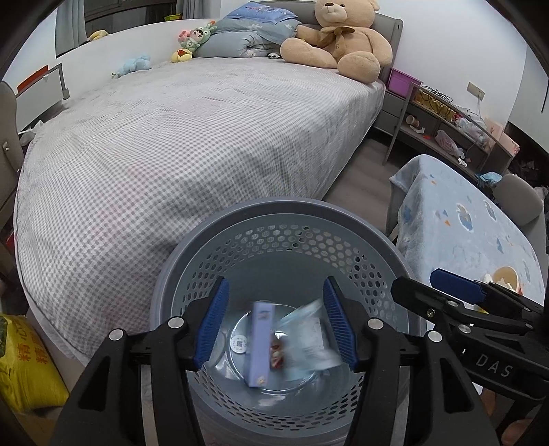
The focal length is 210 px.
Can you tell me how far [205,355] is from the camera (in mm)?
69

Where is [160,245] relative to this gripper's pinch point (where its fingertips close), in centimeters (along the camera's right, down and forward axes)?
(-11.2, -2.4, 5.4)

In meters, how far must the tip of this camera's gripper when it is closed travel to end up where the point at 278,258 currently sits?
0.176

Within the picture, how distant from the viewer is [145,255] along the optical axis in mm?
174

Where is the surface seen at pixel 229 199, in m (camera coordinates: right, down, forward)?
(-0.057, -0.043, 0.256)

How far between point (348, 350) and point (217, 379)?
203 mm

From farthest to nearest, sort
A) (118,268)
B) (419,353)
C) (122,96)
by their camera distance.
(122,96)
(118,268)
(419,353)

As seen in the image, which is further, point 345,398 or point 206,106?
point 206,106

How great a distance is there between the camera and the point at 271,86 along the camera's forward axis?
1.397ft

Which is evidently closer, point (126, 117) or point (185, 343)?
point (185, 343)

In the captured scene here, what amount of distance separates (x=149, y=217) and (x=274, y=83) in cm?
47.7

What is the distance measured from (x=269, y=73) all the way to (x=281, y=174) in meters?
0.477

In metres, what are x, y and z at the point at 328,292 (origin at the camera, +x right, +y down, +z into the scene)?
(0.028, 0.031, 0.106)

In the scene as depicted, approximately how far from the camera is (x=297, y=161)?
367 mm

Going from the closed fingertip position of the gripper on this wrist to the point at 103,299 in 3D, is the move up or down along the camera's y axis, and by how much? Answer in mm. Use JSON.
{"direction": "down", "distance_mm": 27}

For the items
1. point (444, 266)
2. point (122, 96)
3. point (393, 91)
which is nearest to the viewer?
point (444, 266)

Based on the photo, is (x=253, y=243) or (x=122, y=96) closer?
(x=253, y=243)

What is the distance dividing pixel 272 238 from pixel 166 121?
0.245m

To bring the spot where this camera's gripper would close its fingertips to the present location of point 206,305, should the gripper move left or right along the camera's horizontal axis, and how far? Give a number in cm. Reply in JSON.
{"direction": "left", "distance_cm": 3.1}

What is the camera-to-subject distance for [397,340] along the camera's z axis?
6.1 cm

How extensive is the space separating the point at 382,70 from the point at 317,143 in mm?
1361

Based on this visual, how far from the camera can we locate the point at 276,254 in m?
0.302

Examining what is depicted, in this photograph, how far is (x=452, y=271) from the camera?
0.760 feet

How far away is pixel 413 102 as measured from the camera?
1.054 metres

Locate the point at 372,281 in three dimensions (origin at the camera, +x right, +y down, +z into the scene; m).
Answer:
(0.121, 0.060, 0.240)

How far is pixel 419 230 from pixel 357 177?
33.76 inches

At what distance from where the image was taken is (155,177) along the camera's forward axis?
7.30 inches
